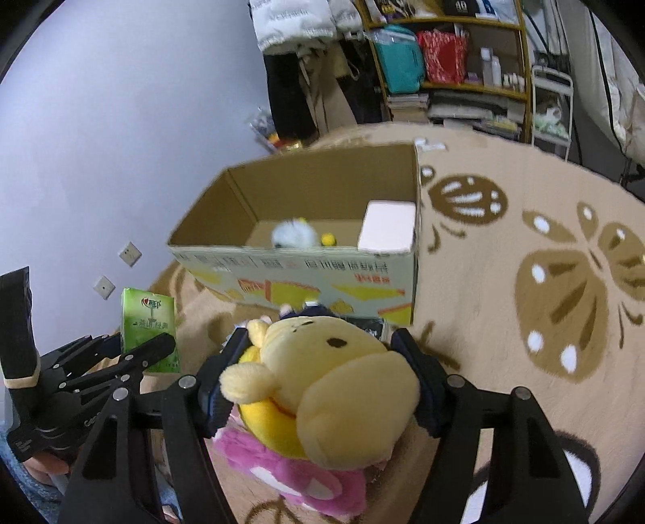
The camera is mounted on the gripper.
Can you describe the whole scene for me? An indoor room has a beige blanket with brown butterfly-like patterns spread out, holding an open cardboard box and some plush toys, with your gripper around a yellow one. A second black gripper and part of a person's hand are on the left, near a small green packet. Behind are a plain pale wall, hanging clothes and a shelf full of household items.
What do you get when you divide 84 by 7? Dividing 84 by 7 gives 12.
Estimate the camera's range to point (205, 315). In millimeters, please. About 298 millimeters.
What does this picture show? Your black gripper is around a yellow plush toy, with a pink plush beneath it and an open cardboard box behind, on a beige patterned blanket.
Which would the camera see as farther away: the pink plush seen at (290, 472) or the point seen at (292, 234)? The point seen at (292, 234).
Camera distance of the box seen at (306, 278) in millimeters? About 191 millimeters.
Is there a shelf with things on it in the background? Yes, there is.
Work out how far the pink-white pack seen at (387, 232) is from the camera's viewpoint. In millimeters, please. About 223 millimeters.
